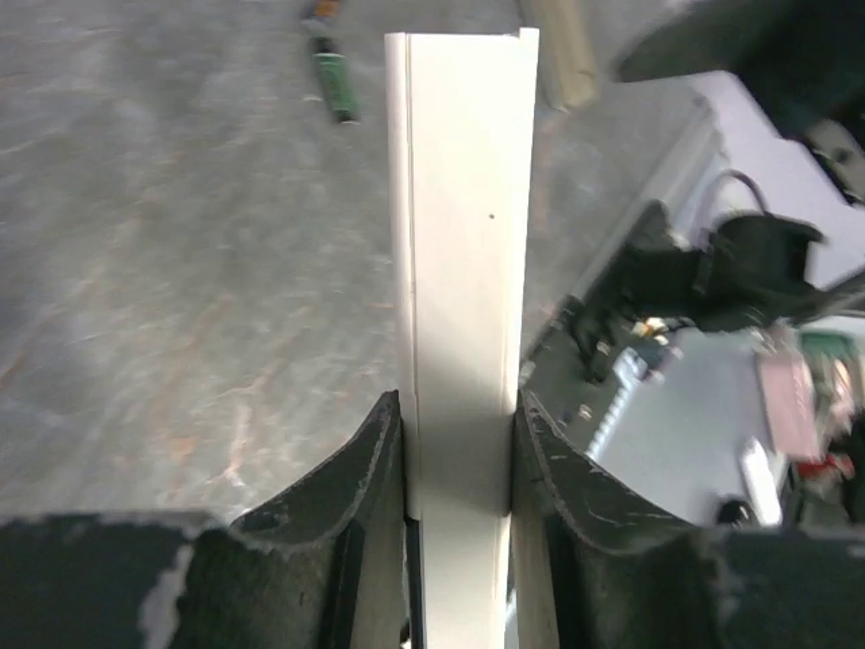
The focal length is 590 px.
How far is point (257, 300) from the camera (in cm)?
27.8
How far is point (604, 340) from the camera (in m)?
0.50
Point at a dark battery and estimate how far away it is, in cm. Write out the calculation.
Position in the image: (341, 100)
Edge pixels: (322, 37), (347, 122)
Apparent size = sqrt((347 - 322)^2 + (122 - 37)^2) = 89 px
Physical size: about 4.3 cm
Depth = focal length * physical size / apparent size = 590 * 4.3 / 89 = 28.5 cm
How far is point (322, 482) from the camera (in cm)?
8.8
